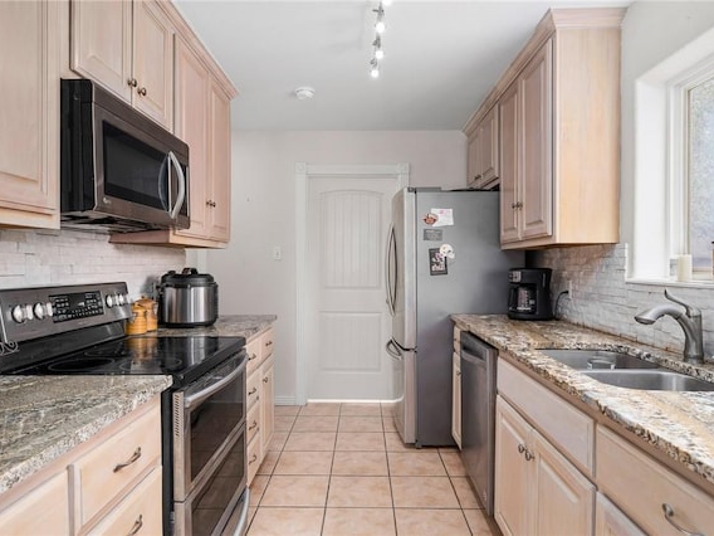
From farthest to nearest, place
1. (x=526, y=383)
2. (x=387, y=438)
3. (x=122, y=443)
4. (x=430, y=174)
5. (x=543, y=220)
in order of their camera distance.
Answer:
1. (x=430, y=174)
2. (x=387, y=438)
3. (x=543, y=220)
4. (x=526, y=383)
5. (x=122, y=443)

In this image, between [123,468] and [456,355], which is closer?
[123,468]

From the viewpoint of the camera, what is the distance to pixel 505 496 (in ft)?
5.53

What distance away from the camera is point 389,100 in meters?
2.85

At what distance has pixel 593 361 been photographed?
1.64 meters

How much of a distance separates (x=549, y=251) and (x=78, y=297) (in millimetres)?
2536

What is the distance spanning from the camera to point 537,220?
2057 mm

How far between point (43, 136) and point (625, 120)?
220cm

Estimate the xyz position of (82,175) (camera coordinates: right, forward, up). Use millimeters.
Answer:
(-815, 1256, 275)

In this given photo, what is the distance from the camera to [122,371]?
128 centimetres

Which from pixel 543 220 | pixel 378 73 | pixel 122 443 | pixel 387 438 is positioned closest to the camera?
pixel 122 443

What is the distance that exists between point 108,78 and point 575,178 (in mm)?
1910

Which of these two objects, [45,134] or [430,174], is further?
[430,174]

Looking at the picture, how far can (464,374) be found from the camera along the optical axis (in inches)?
91.5

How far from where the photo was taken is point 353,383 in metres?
3.64

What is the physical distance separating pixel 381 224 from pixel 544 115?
180 cm

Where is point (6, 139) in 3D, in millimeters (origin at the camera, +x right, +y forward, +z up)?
(-858, 1042, 316)

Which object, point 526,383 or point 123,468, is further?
point 526,383

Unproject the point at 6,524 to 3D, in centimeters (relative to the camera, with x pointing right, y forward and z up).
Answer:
(-56, 68, -41)

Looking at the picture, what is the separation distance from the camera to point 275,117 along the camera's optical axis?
3.24 m

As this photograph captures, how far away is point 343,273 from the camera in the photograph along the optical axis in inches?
142

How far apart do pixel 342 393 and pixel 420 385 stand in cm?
115

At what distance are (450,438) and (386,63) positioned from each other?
2.31 metres
